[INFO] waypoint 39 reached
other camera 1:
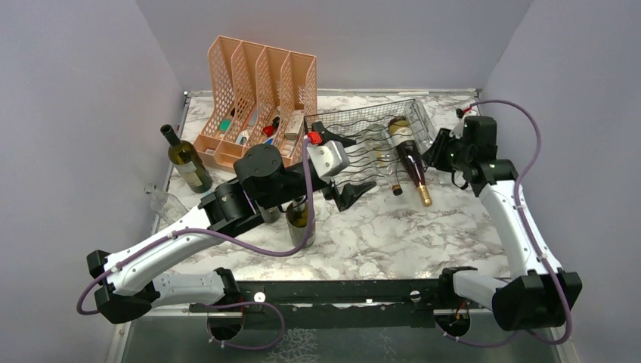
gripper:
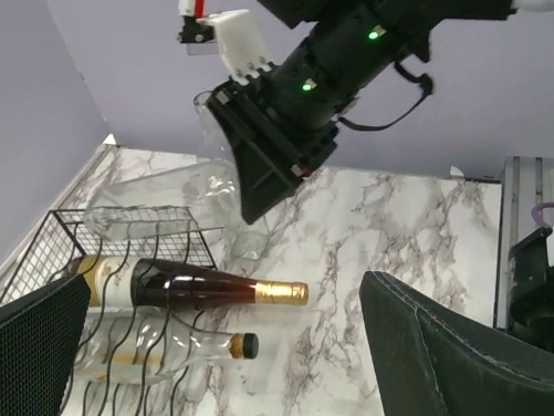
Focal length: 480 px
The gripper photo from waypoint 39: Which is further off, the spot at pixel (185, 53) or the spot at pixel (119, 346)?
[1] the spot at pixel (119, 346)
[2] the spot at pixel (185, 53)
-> 2
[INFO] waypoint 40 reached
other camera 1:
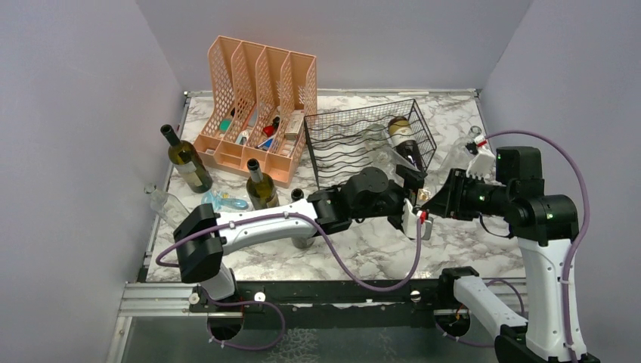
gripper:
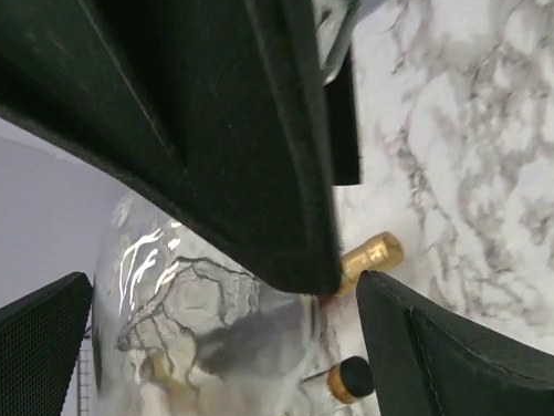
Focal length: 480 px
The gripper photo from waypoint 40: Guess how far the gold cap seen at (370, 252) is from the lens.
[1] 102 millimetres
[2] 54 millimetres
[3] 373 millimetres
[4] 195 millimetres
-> 3
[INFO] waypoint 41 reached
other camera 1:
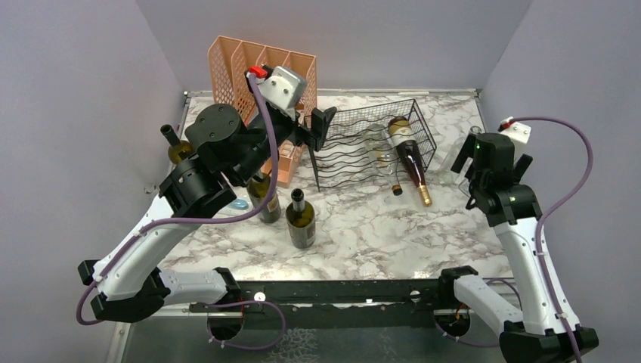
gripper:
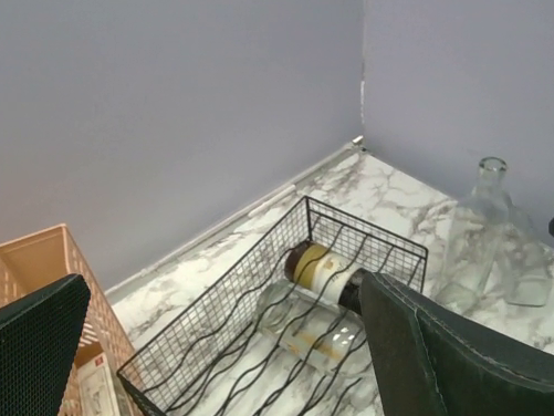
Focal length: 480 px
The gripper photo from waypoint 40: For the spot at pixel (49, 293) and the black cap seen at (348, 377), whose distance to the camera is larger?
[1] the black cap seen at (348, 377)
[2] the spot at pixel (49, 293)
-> 1
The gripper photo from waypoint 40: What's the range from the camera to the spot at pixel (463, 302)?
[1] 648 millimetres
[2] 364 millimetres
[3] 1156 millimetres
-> 2
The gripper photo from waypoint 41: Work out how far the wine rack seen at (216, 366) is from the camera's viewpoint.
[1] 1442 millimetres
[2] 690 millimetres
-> 2
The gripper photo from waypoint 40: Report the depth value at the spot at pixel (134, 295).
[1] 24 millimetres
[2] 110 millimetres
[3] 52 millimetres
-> 2
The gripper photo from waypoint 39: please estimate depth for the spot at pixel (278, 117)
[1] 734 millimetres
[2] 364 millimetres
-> 2
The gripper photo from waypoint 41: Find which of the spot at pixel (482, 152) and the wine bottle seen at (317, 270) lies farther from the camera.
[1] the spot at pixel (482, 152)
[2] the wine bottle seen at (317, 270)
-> 1
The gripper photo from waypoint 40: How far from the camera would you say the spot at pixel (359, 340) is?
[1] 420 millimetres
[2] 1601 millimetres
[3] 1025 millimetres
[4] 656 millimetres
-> 1
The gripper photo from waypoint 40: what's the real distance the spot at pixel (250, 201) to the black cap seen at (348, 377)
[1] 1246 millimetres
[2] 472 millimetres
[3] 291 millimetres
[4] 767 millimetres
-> 3
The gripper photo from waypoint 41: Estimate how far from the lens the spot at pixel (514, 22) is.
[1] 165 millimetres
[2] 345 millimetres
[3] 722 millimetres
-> 3
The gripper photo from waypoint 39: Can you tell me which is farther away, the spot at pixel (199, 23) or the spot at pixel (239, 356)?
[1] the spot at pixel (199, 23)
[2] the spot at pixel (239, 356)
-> 2
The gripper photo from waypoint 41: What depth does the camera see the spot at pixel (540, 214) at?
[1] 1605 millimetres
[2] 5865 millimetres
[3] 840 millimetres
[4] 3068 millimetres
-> 3
